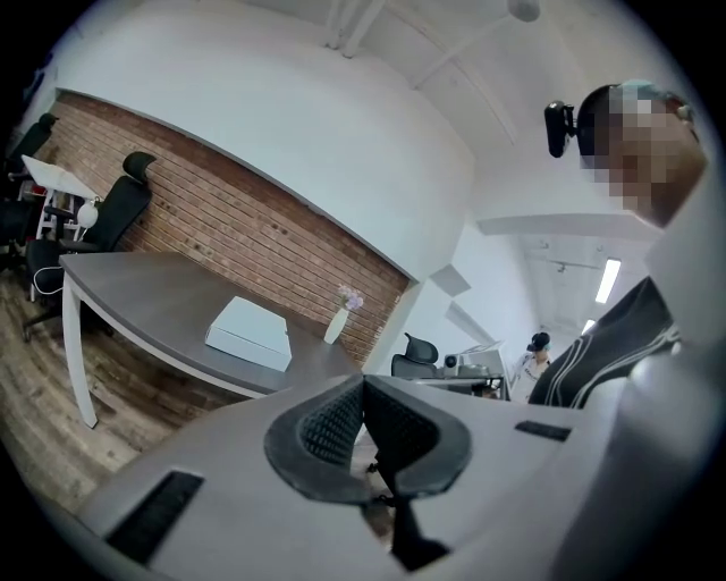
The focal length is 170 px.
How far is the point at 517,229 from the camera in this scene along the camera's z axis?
3.692 feet

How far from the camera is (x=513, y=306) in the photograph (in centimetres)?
238.4

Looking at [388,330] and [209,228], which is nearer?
[209,228]

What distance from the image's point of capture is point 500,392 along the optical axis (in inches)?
6.21

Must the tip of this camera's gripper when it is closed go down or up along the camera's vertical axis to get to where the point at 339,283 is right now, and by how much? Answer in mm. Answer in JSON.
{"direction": "up", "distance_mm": 107}

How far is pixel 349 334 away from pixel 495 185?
1976 millimetres

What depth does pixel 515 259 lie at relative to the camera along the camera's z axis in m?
2.23

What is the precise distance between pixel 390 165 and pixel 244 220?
1125 mm

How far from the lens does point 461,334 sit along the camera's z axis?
2.08 m

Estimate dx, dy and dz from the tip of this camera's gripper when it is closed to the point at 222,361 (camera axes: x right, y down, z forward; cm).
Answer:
(-38.0, 13.6, 24.9)

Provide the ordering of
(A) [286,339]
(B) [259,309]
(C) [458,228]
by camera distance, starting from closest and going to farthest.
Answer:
(A) [286,339] < (B) [259,309] < (C) [458,228]

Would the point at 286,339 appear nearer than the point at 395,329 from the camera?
Yes

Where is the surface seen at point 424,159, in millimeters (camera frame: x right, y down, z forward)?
(543, -1160, 1253)

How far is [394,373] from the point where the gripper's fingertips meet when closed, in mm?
864

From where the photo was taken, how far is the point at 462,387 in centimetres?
17.6

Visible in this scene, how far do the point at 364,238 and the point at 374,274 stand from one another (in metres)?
0.34

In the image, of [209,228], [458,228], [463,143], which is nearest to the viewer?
[209,228]

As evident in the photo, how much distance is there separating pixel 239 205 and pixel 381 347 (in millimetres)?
1509

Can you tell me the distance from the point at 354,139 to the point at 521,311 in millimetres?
3831

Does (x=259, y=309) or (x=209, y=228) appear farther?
(x=209, y=228)

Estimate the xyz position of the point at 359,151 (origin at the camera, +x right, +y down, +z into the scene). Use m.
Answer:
(-0.031, -0.989, 1.024)

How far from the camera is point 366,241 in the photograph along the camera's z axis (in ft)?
3.83

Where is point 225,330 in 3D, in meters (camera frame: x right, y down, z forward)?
(-0.381, 0.112, 0.391)

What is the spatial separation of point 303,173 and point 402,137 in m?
0.91

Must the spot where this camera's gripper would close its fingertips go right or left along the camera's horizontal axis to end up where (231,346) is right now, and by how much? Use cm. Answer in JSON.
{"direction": "left", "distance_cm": 37.7}

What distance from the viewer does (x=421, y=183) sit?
126.8 cm

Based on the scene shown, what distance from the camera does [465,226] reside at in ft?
4.20
